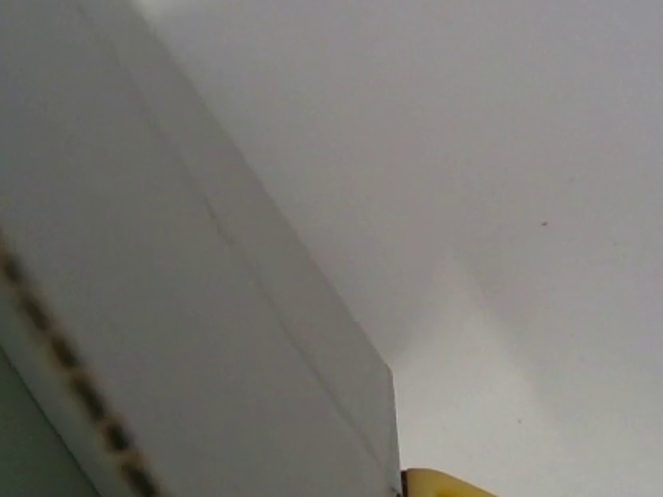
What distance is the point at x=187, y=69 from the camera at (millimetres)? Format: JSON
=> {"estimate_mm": 224}
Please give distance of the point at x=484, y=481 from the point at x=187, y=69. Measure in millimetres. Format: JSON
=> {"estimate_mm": 178}
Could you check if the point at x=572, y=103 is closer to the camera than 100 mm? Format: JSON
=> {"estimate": false}
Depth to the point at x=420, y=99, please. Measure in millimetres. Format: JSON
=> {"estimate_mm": 222}
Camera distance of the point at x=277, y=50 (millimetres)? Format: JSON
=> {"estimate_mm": 224}
